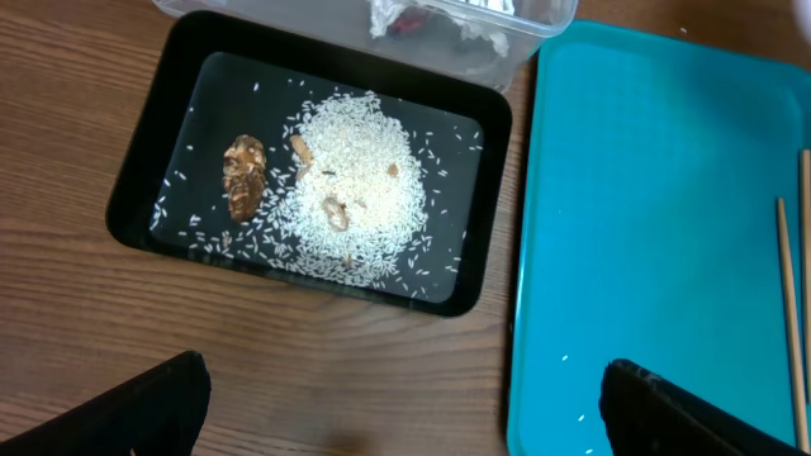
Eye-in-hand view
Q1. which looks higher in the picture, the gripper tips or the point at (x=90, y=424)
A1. the gripper tips

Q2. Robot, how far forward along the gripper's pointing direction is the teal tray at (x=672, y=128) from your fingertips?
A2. around 0.326 m

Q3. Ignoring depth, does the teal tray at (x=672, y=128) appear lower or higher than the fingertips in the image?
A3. higher

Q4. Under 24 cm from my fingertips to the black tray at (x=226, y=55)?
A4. no

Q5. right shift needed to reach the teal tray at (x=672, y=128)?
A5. yes

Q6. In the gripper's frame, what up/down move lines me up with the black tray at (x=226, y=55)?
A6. 0.053 m up

